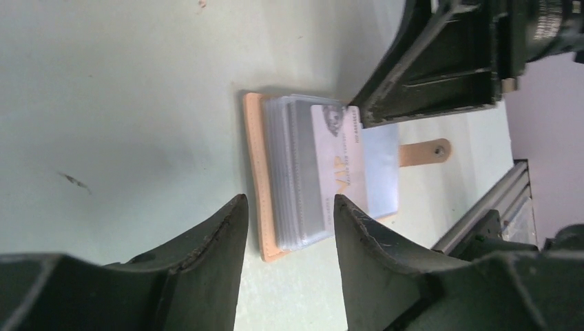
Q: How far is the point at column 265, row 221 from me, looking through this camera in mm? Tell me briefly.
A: Roughly 179 mm.
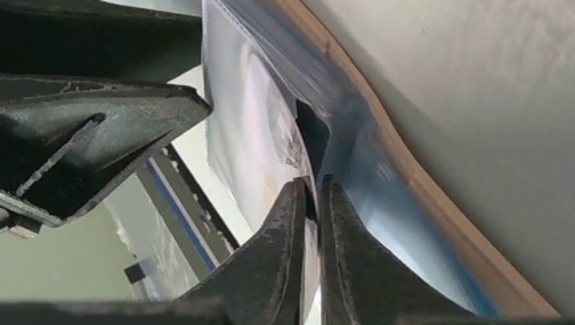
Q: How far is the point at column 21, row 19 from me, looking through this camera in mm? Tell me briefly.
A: Roughly 211 mm.
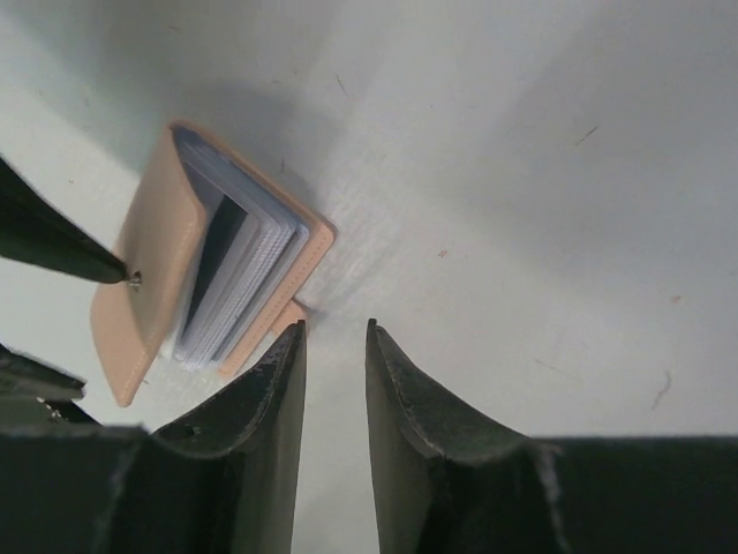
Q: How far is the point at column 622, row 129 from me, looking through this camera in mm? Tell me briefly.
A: Roughly 173 mm.
